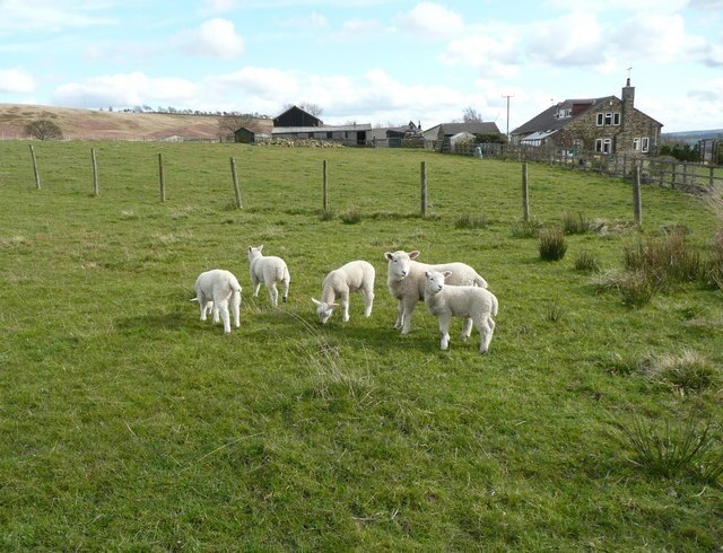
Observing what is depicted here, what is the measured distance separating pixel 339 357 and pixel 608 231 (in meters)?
11.3

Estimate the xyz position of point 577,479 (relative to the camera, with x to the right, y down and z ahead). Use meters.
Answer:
(1.80, 1.69, 4.64)

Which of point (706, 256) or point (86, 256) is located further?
point (86, 256)

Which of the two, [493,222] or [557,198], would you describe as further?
[557,198]

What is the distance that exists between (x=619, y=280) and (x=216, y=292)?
6.66m

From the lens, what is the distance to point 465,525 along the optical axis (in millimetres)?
4172

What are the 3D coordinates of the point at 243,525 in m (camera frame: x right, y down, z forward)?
(-0.90, 1.89, 4.23)

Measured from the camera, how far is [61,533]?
4180 millimetres

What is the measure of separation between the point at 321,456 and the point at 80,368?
363 cm

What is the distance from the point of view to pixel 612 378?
20.8 feet

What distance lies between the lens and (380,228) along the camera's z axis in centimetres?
1686

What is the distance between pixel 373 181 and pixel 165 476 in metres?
27.9

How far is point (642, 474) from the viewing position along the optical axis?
4645mm

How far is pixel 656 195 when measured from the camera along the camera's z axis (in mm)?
25984

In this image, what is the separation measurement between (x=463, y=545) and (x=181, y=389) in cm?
362

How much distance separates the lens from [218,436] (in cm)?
532

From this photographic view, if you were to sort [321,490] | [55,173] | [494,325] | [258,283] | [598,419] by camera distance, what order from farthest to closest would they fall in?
[55,173]
[258,283]
[494,325]
[598,419]
[321,490]

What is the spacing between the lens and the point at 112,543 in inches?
160

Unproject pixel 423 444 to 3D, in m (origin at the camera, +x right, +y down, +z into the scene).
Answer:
(0.57, 1.55, 5.14)

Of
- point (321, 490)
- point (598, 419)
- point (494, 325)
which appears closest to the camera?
point (321, 490)

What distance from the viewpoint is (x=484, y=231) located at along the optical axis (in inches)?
631

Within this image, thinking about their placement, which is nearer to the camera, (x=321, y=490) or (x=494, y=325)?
(x=321, y=490)

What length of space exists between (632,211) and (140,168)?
2722cm
